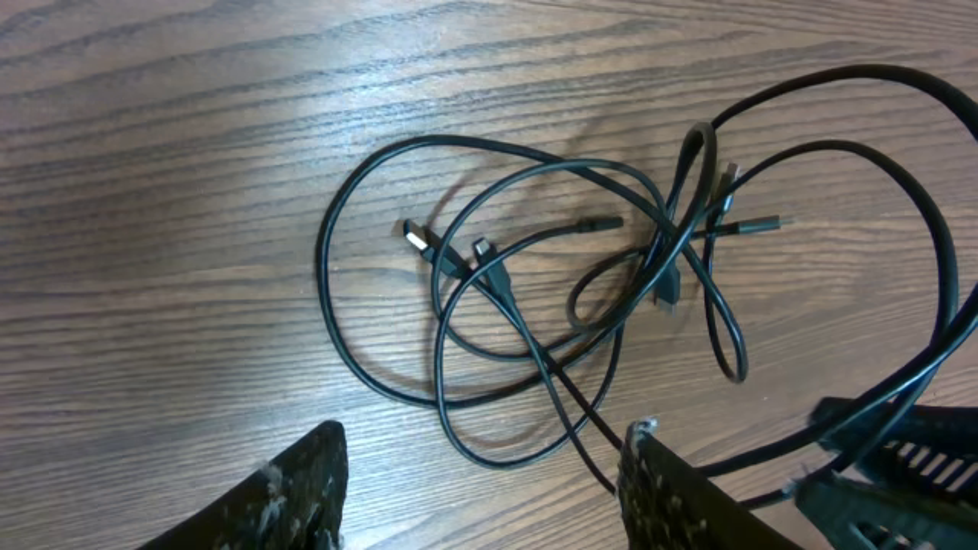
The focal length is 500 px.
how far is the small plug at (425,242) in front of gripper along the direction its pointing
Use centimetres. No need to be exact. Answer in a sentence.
The gripper's remaining advance to be level with the small plug at (425,242) is 16 centimetres.
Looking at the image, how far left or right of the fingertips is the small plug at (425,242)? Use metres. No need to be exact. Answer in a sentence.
Lining my fingers up with the small plug at (425,242) takes a sideways move of 0.03 metres to the left.
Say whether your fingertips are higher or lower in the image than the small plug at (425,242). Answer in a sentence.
The fingertips are lower in the image.
